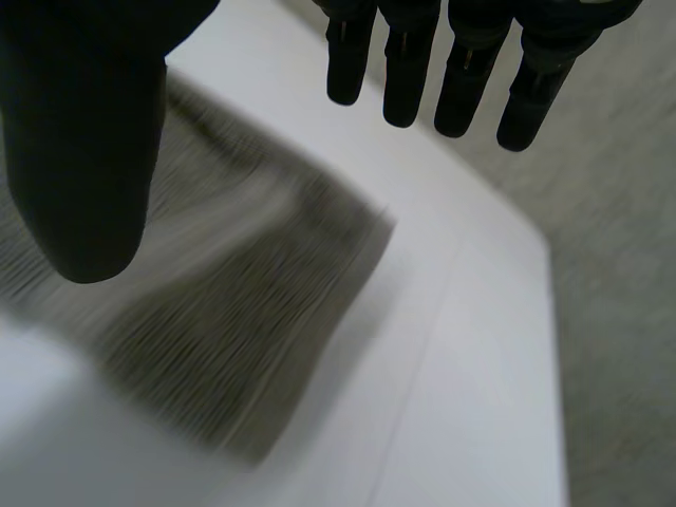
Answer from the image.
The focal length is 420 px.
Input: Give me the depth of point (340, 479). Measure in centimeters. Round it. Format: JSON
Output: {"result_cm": 19}
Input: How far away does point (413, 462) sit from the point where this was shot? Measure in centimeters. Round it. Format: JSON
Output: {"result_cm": 22}
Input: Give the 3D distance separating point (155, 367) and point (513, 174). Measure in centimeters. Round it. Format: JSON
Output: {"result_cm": 55}
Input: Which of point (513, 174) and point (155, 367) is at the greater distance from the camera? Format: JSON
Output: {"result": "point (513, 174)"}
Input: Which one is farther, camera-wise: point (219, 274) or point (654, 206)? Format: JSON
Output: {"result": "point (654, 206)"}
